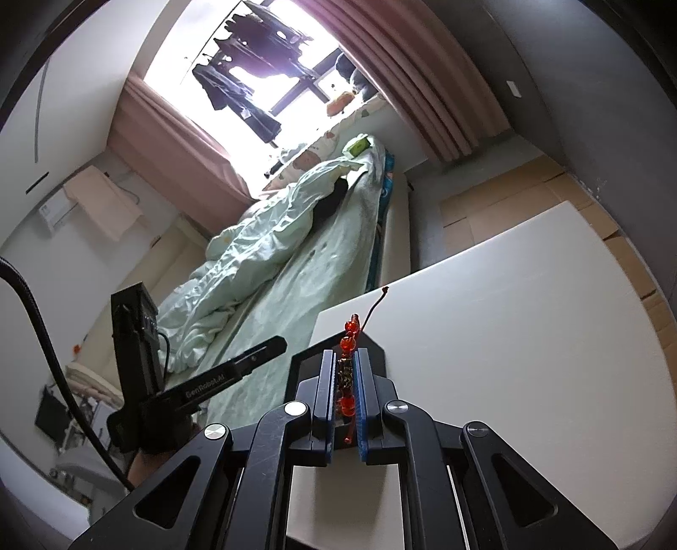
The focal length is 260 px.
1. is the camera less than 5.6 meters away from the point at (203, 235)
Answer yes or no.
yes
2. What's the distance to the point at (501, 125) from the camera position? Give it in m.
It's 1.094 meters away.
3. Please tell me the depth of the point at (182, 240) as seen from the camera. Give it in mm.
It's 2199 millimeters away.
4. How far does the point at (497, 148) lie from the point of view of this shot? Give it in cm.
Its depth is about 116.7 centimeters.
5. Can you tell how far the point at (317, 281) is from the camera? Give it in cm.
Estimated at 56.8 centimeters.
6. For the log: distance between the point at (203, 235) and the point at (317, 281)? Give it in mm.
About 2253 millimeters, straight-line.
